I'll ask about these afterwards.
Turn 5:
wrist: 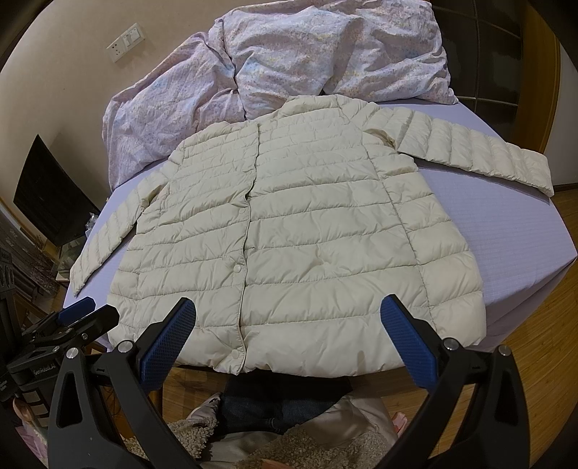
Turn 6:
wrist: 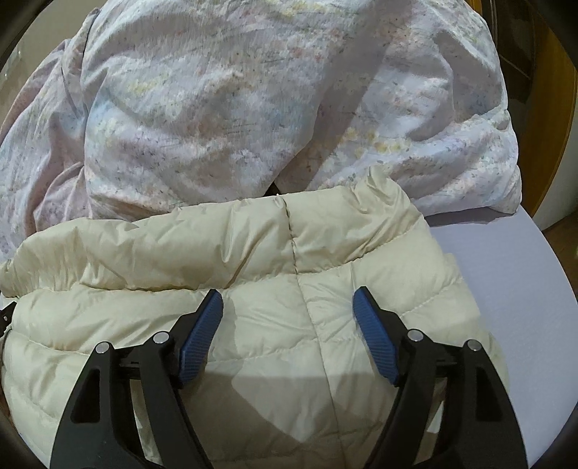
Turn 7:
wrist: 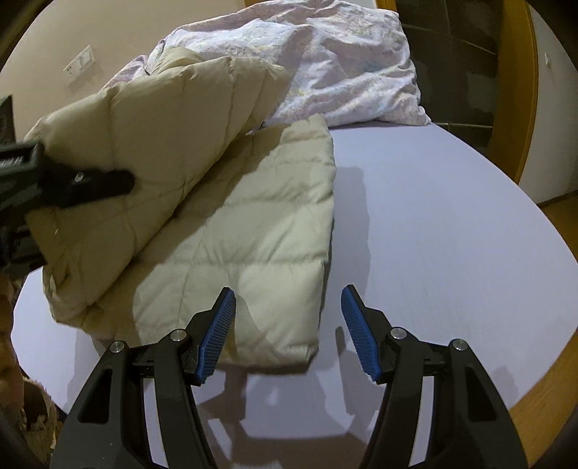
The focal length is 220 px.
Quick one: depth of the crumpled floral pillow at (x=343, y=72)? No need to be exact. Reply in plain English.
From the look of it, the crumpled floral pillow at (x=343, y=72) is 0.36 m from the camera.
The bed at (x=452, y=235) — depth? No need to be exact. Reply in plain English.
Seen from the camera, the bed at (x=452, y=235) lies at a depth of 0.18 m.
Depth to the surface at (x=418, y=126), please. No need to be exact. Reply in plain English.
From the viewpoint of this photo, the surface at (x=418, y=126) is 0.39 m away.
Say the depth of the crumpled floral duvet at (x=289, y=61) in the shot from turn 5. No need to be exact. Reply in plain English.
Relative to the camera, the crumpled floral duvet at (x=289, y=61) in the shot from turn 5 sits at a depth of 0.42 m.
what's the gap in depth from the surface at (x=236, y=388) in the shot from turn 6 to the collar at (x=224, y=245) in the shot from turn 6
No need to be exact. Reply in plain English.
The extra depth of the collar at (x=224, y=245) in the shot from turn 6 over the surface at (x=236, y=388) in the shot from turn 6 is 0.04 m.
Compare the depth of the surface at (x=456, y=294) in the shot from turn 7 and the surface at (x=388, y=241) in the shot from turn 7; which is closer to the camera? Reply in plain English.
The nearer to the camera, of the surface at (x=456, y=294) in the shot from turn 7 and the surface at (x=388, y=241) in the shot from turn 7, is the surface at (x=456, y=294) in the shot from turn 7.
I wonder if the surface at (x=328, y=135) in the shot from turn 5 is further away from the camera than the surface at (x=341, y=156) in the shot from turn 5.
Yes
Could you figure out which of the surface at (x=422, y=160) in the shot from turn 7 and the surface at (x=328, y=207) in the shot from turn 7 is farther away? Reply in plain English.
Out of the surface at (x=422, y=160) in the shot from turn 7 and the surface at (x=328, y=207) in the shot from turn 7, the one further from the camera is the surface at (x=422, y=160) in the shot from turn 7.
